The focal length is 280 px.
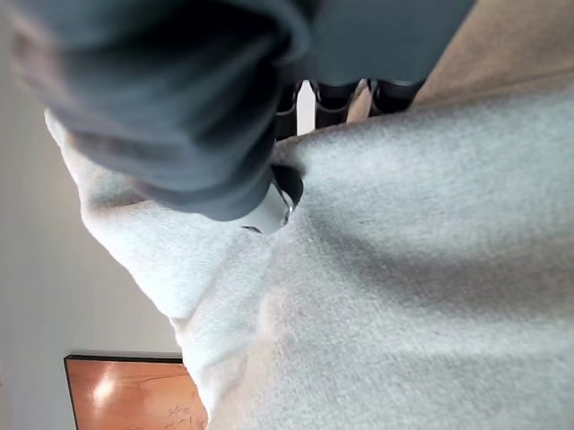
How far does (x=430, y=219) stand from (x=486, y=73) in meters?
0.062

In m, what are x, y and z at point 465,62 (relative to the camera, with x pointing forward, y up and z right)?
(0.114, 0.067, 0.077)

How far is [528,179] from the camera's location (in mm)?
116

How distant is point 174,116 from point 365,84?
0.091 meters

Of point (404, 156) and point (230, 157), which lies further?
point (404, 156)

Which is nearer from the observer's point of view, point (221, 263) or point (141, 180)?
point (141, 180)

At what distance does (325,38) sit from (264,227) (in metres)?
0.059

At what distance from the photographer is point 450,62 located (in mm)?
115

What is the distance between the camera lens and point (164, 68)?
0.047 meters

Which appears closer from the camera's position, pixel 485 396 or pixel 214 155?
pixel 214 155

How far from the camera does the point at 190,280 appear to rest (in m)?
0.129

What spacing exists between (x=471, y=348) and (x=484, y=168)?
0.241 feet

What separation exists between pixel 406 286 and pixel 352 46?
8.6 cm

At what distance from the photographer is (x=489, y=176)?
4.58 inches

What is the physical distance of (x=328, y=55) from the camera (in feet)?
0.239

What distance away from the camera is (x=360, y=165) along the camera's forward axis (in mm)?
107

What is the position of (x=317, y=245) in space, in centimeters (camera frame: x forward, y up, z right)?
(10.7, -0.7, 1.7)

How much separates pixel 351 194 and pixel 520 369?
0.098m

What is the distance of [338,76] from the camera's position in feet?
0.270

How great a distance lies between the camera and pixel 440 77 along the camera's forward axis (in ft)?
0.376

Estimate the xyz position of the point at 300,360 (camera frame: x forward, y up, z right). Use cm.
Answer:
(11.0, -5.2, 1.0)
